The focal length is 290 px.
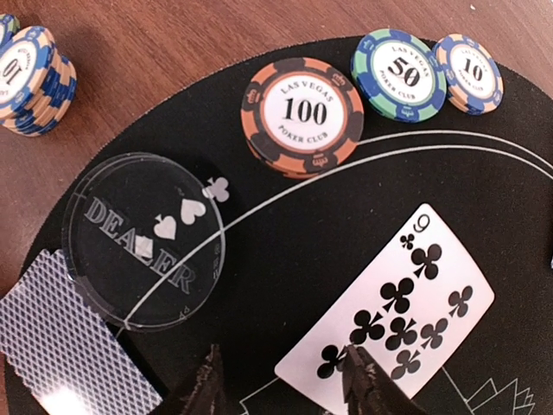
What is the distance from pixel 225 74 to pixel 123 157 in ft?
0.157

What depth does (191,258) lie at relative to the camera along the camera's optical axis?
3.61 inches

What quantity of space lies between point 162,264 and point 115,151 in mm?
46

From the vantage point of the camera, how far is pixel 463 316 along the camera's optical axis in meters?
0.104

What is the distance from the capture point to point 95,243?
0.088m

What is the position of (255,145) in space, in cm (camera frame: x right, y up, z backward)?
(-0.8, 1.8, -8.8)

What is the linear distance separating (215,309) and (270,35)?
108mm

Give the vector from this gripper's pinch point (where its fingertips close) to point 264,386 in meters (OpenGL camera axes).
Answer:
(-0.008, -0.014, -0.004)

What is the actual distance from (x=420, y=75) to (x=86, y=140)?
13.4cm

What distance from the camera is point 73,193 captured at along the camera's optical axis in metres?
0.087

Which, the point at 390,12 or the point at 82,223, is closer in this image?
the point at 82,223

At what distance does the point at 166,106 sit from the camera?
9.9 cm

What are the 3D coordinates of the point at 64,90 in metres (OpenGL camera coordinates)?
(-0.089, 0.047, -0.092)

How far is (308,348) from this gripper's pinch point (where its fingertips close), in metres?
0.010

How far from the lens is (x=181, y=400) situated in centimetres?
5.9

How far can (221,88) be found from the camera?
0.330 feet

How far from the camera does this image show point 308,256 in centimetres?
10.0

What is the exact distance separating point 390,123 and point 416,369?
10.2 cm

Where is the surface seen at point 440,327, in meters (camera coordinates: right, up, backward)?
(0.066, -0.051, -0.103)

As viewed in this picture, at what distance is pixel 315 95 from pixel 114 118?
78 mm

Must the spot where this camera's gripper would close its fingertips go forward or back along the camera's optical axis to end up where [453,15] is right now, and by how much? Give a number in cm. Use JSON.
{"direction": "forward", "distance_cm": 2.4}

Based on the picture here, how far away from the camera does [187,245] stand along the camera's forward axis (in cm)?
9.2

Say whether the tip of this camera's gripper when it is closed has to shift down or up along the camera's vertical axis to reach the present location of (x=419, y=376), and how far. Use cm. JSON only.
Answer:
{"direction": "down", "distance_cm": 1.8}

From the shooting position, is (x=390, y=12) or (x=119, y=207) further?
(x=390, y=12)
